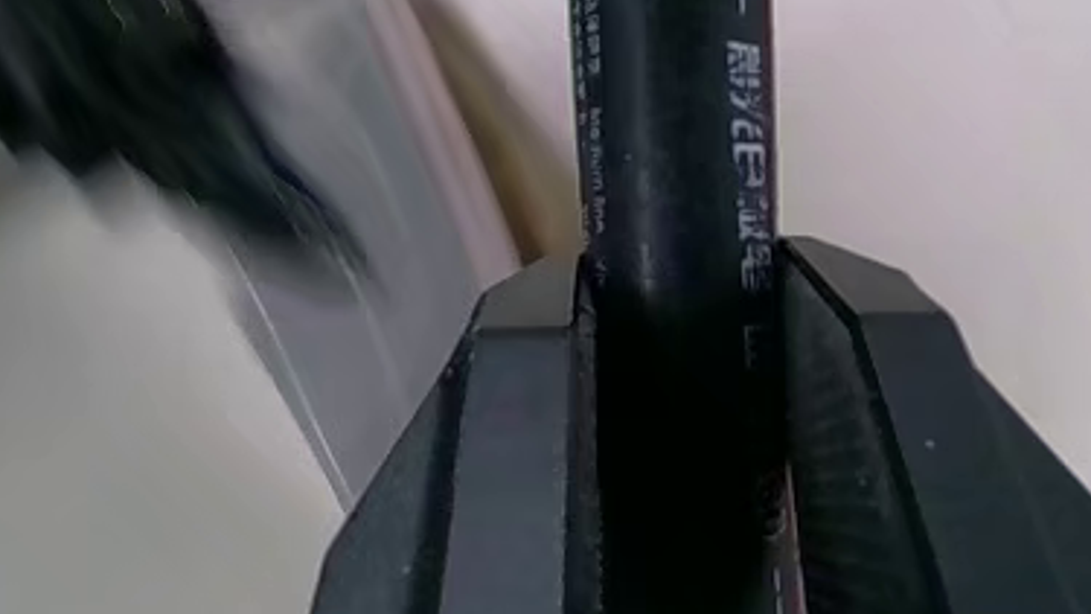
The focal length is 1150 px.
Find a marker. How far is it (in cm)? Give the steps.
Position in the image: (670, 190)
Opposite edges: (582, 190), (773, 182)
Span in the image = sqrt((773 - 582)^2 + (190 - 182)^2) = 191 px
Physical span ≈ 1.6 cm
Depth = focal length * physical span / span in the image = 1150 * 1.6 / 191 = 9.6 cm
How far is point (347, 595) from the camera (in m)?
0.063
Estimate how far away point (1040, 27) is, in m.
0.434
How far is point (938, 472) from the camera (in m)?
0.065
